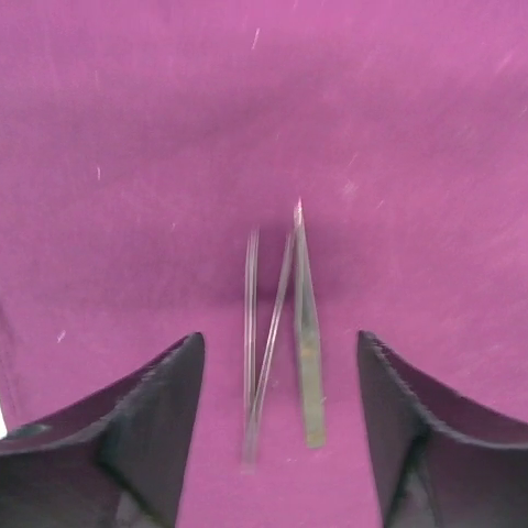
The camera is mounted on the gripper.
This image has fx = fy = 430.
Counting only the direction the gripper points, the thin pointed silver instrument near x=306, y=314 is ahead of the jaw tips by 3.6 centimetres.
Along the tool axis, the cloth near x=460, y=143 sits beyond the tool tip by 7.5 centimetres.
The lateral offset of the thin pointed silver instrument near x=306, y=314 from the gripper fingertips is 0.9 centimetres right.
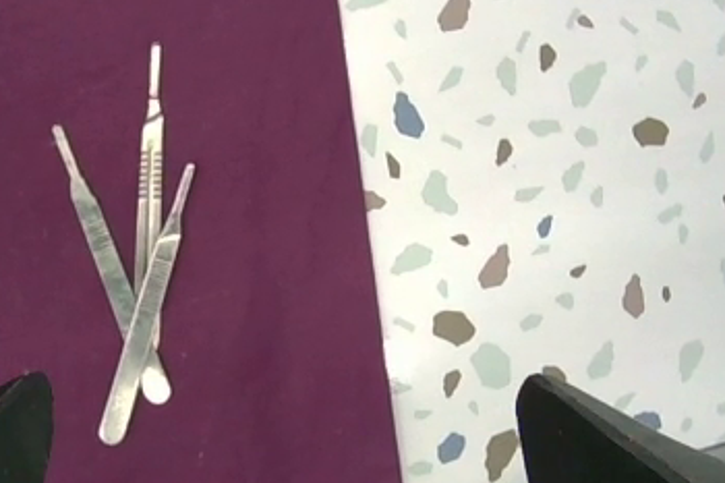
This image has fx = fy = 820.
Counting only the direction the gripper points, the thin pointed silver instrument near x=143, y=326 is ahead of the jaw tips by 13.4 centimetres.
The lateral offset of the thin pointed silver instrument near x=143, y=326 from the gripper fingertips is 6.2 centimetres left.
